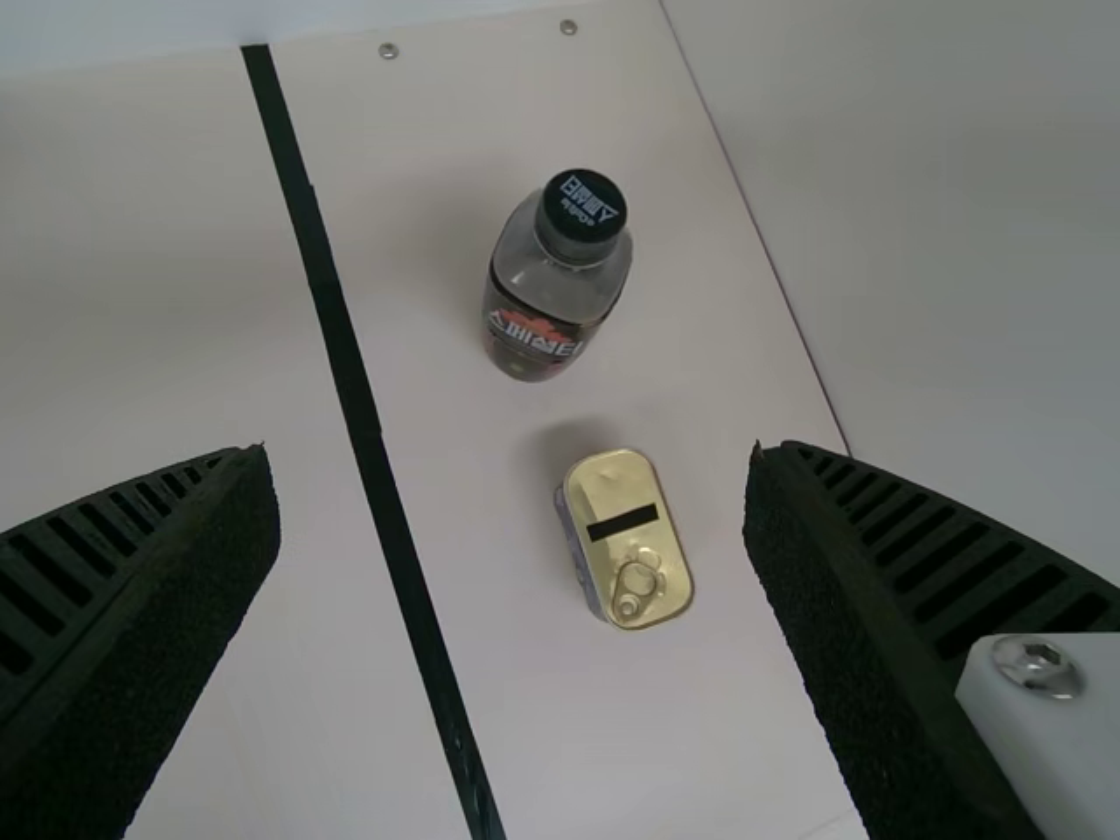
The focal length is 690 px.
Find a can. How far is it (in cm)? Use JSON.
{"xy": [632, 567], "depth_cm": 38.8}
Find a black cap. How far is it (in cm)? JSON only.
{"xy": [581, 214], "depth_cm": 30.0}
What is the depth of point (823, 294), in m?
0.473
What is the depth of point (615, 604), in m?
0.381
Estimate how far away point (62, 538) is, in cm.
8.4
